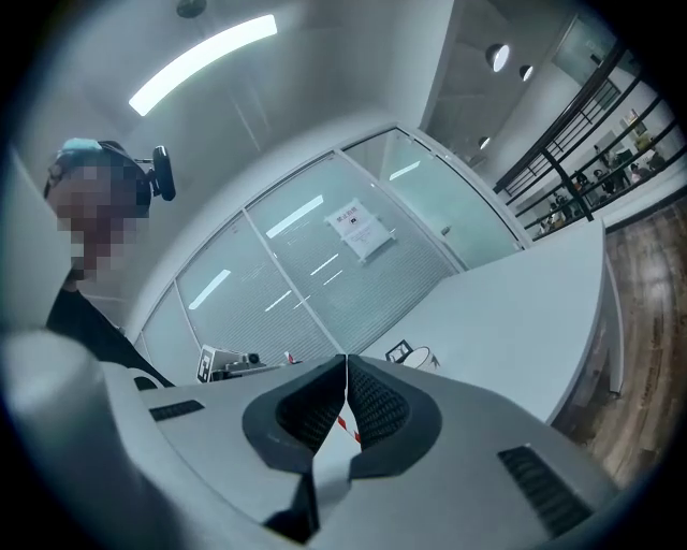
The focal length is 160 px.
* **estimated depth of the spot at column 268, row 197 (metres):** 1.38
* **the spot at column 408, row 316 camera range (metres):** 1.00
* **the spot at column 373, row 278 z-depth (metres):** 1.19
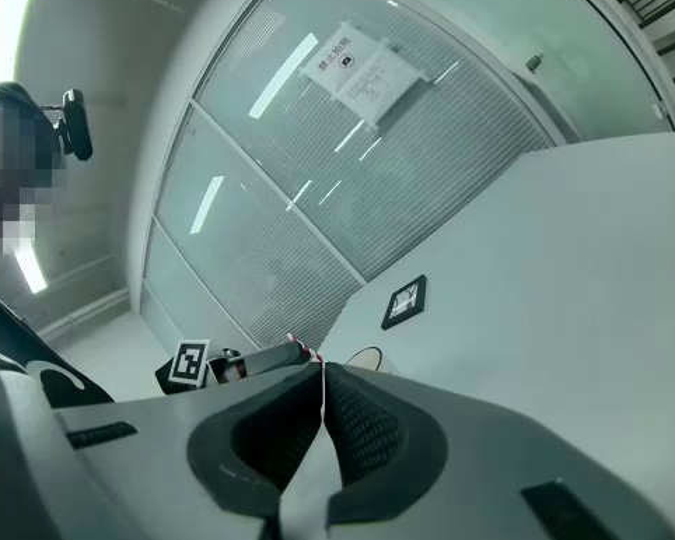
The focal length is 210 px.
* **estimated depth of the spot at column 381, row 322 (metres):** 0.52
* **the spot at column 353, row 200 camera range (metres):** 0.96
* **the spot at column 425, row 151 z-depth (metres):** 0.79
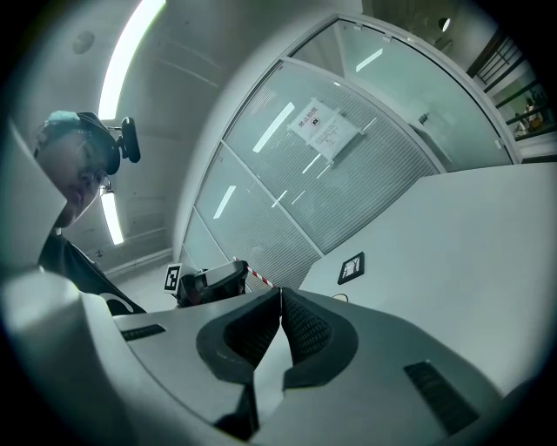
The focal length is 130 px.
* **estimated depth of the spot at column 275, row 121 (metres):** 0.99
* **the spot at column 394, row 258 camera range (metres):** 0.33
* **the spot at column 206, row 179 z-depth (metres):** 1.58
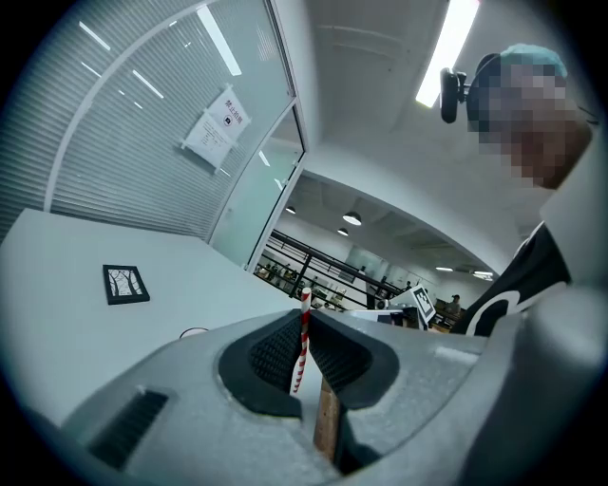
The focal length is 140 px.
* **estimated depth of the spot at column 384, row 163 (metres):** 2.08
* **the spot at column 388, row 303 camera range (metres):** 0.26
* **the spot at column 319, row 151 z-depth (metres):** 2.24
